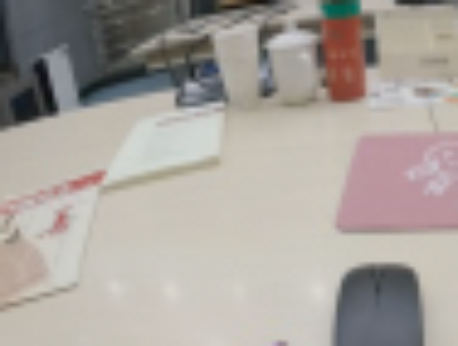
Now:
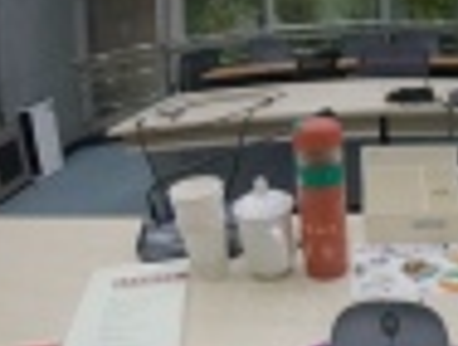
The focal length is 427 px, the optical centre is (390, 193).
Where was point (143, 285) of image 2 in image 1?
[184, 120]
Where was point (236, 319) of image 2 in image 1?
[269, 128]
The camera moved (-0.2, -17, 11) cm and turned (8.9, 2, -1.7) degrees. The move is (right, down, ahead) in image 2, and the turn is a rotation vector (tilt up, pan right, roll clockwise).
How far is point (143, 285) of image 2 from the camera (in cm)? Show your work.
In image 1: (184, 120)
Lens distortion: too large to triangulate
Estimated depth ≈ 55.2 cm
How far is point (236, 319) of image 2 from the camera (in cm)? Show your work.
In image 1: (269, 128)
Lens distortion: too large to triangulate
Estimated depth ≈ 51.4 cm
